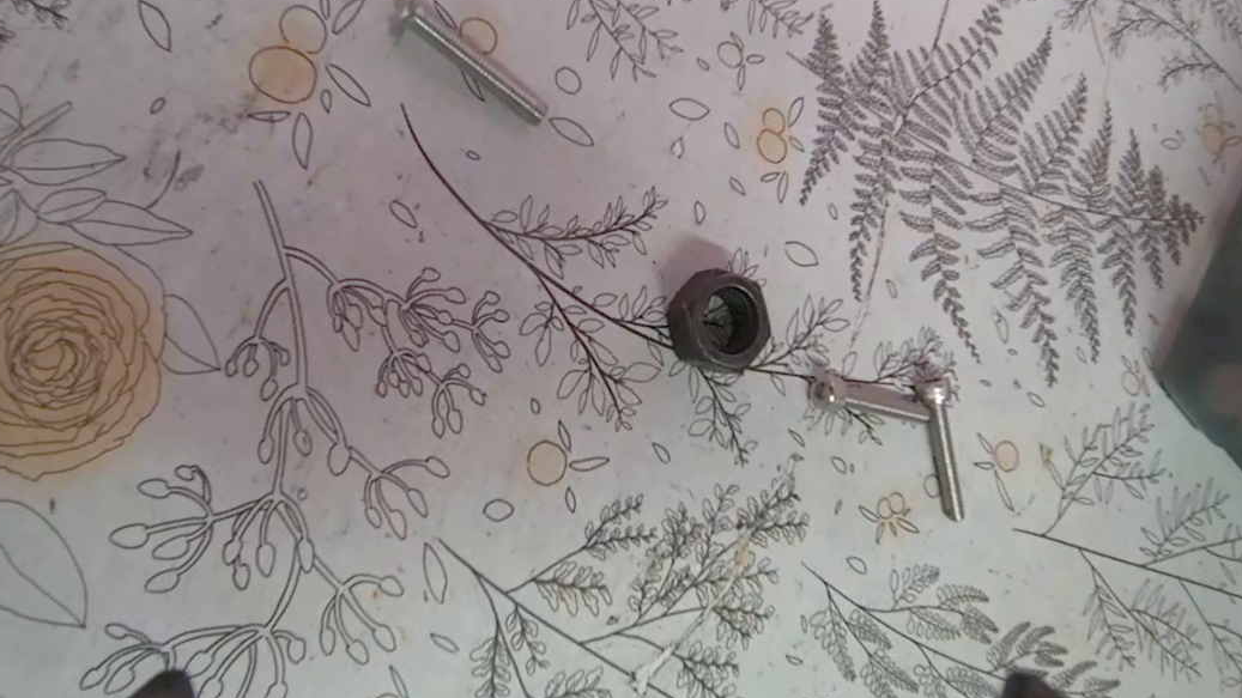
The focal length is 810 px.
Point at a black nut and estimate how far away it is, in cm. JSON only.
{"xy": [716, 319], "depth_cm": 19.4}
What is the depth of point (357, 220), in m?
0.167
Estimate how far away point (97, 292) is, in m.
0.149
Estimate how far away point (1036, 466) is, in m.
0.227
